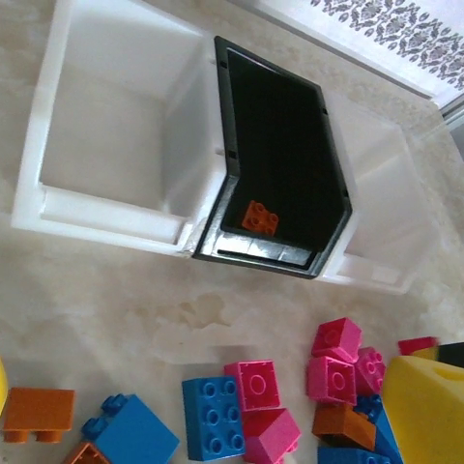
1. how far till the fingertips are even with the blue brick near (367, 405)
Answer in millimetres.
146 mm.
2. If I'm looking through this camera, how far away is the orange brick near (342, 427), in millimetres?
273 mm.
3. Determine if the end effector, advanced 40 mm along its pointing direction, would still be short of the blue lego near (215, 437). (yes/no)
Yes.
4. In the wrist-mounted camera's picture, how far above or below the tool's aim does the blue lego near (215, 437) appear, in millimetres?
142 mm down.
5. Quick one: lateral offset from the jaws to the blue brick near (367, 405), in millimetres?
142 mm to the right.
